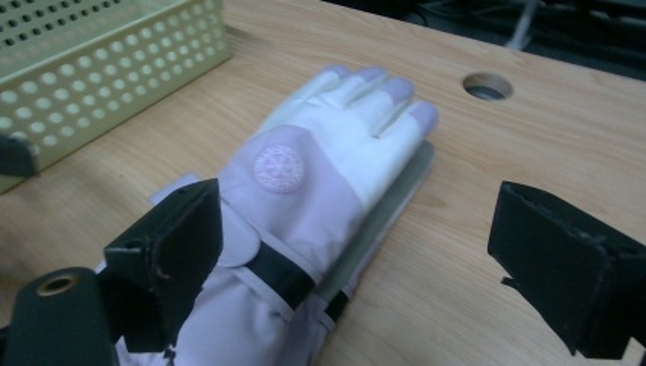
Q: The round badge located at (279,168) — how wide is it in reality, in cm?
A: 2.6 centimetres
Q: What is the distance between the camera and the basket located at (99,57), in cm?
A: 28.7 centimetres
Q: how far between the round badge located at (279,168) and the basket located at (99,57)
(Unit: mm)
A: 226 millimetres
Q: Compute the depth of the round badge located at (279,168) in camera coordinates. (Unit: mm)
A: 180 millimetres
